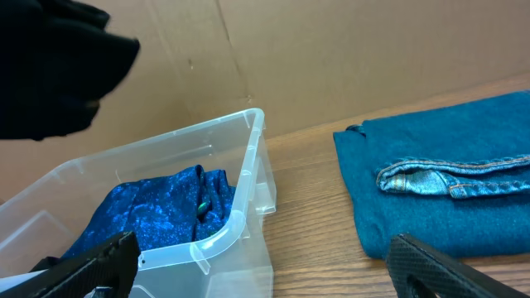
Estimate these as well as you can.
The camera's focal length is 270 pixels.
With respect to the gripper tips, the lateral displacement of the blue cloth near (x=445, y=194) is 0.18 m to the right.
With respect to the gripper tips, the lateral displacement of the container near (x=218, y=266) is 0.03 m to the left.
In the pointing direction, the distance still to close between the jaws and the blue cloth near (x=445, y=194) is 0.15 m.
